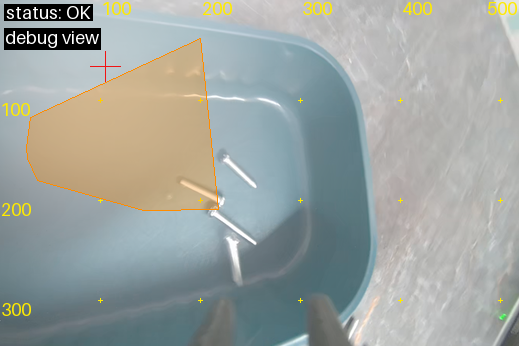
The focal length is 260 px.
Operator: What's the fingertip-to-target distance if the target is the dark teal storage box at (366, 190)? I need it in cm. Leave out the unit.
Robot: 10.3
